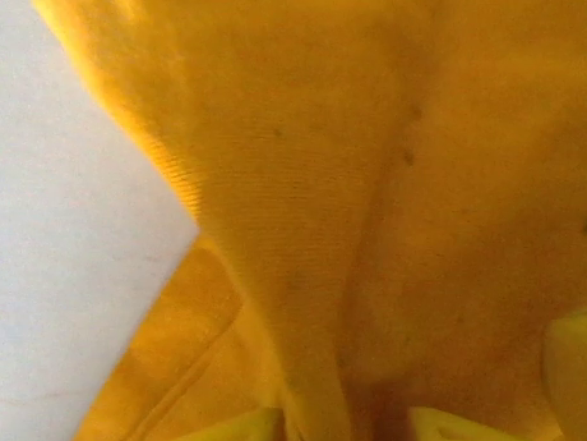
What depth would a depth sensor at the camera report for the orange-yellow t-shirt at [437, 133]?
Options: 182 mm | 94 mm | 49 mm | 351 mm
94 mm
Compare pixel [203, 155] with pixel [58, 188]: which one is closer to the camera?
Options: pixel [203, 155] | pixel [58, 188]
pixel [203, 155]
Pixel [70, 426] is how far from the camera?
Options: 70 mm | 42 mm | 117 mm | 25 mm
117 mm
I'd like the distance from the camera to pixel [439, 113].
Options: 94 mm | 47 mm | 24 mm
94 mm
how far away is pixel [526, 311] from the camera in this shot
Options: 56 mm | 33 mm | 94 mm | 19 mm
94 mm
